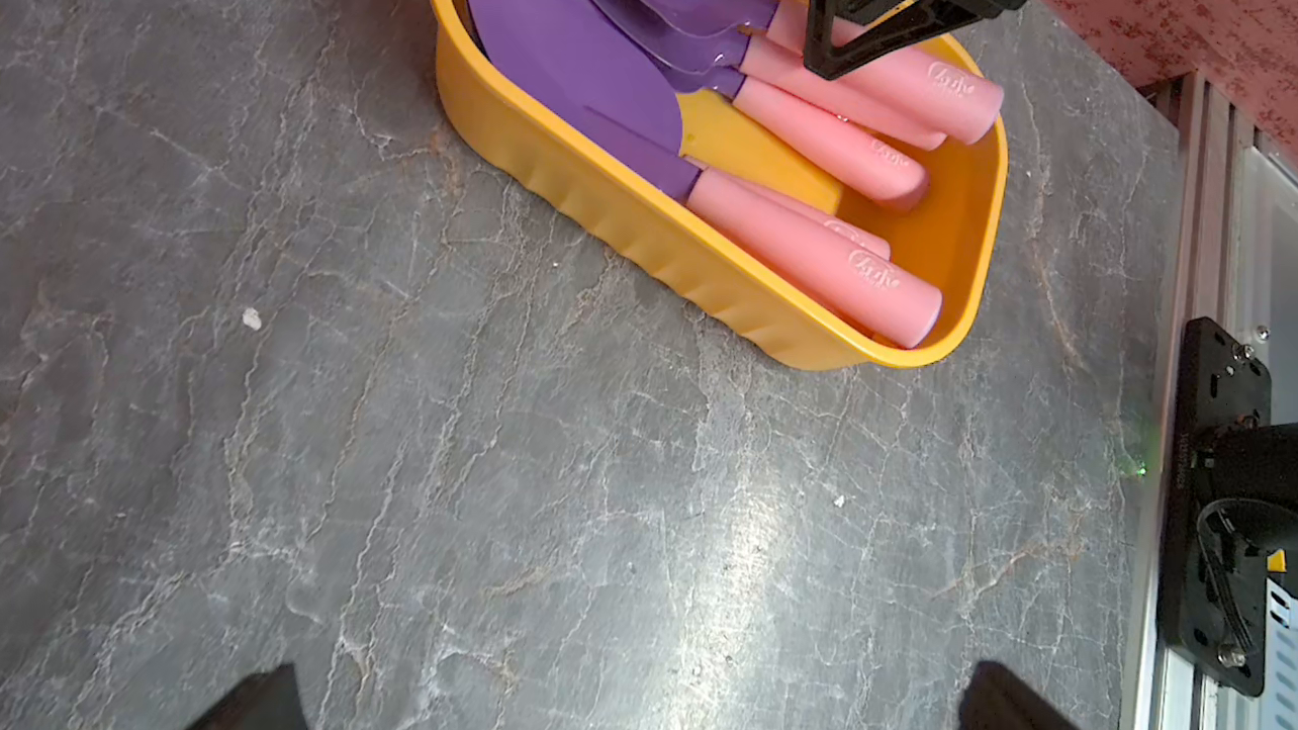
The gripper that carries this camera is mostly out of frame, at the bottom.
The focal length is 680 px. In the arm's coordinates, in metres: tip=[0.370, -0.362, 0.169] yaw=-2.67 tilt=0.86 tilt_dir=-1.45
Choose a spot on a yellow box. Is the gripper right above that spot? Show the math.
Yellow box: pixel (521, 135)
Spot straight below the gripper: (456, 617)
Offset right in the picture ≈ 0.004 m
Offset up in the picture ≈ 0.148 m
Picture right, in the arm's axes = (cos(yaw), sin(yaw)) = (cos(-2.67), sin(-2.67)) = (-0.891, -0.454)
Picture up, in the arm's axes = (-sin(yaw), cos(yaw)) = (0.454, -0.891)
Move = offset right × picture right + offset up × picture up = 0.004 × (-0.891, -0.454) + 0.148 × (0.454, -0.891) = (0.064, -0.134) m
Goal = tip + move = (0.370, -0.362) + (0.064, -0.134) = (0.434, -0.496) m
Length of the move = √(0.064² + (-0.134)²) = 0.148 m
Lined up (within 0.02 m)? 0.148 ≥ 0.02, so no
